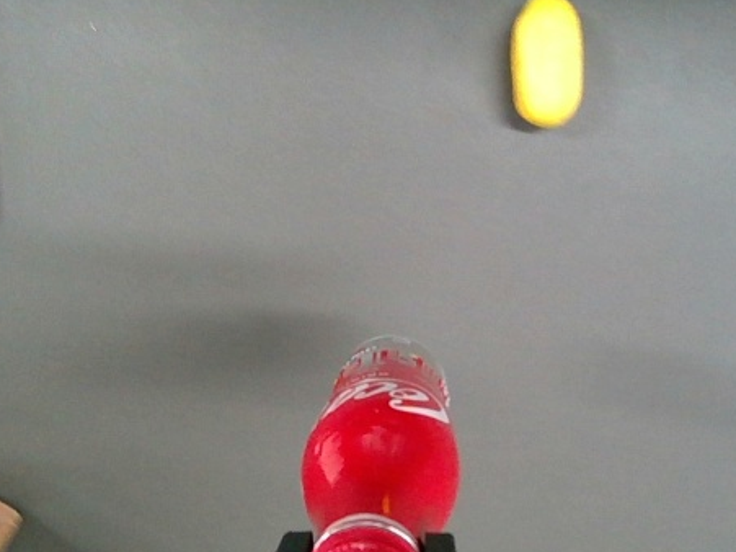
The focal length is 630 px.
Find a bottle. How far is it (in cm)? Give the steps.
Pixel: (379, 466)
Endpoints: (305, 504), (454, 504)
Span in the image = 454 - 305 = 149 px
True span ≈ 4.2 cm
Depth = focal length · true span / span in the image = 630 · 4.2 / 149 = 17.8 cm
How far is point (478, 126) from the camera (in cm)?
47.7
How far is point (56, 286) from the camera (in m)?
0.525
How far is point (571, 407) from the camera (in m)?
0.560
